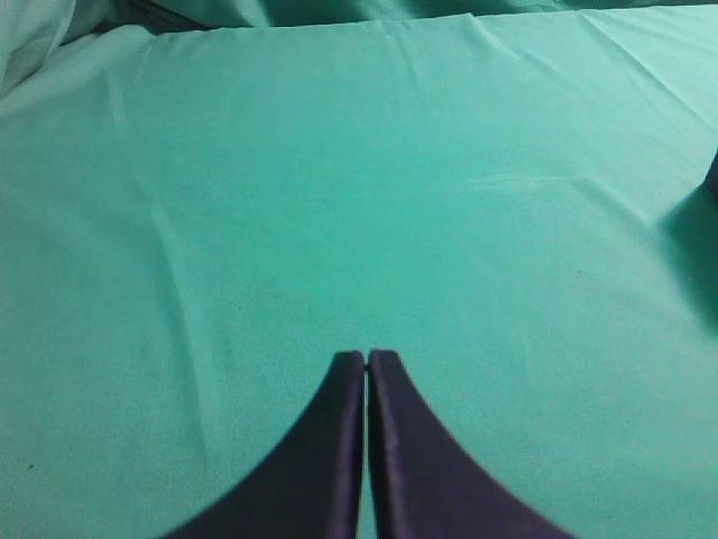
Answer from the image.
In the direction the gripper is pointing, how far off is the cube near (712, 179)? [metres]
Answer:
Approximately 0.259 metres.
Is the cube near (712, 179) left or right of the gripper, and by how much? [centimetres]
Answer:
Right by 22.9 centimetres.
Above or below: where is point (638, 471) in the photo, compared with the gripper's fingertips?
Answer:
Below.
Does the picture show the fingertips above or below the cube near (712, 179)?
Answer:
Below.
